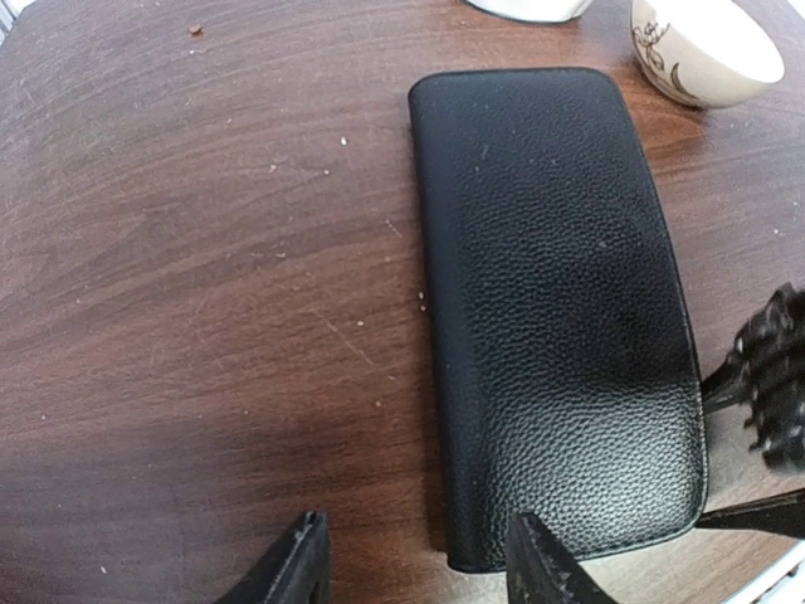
Query: Looking at the image, how far left or right of the fingertips is the black case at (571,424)?
Result: Right: 54 mm
Query: In the direction the gripper is pointing, how far off is the black case?
Result: 47 mm
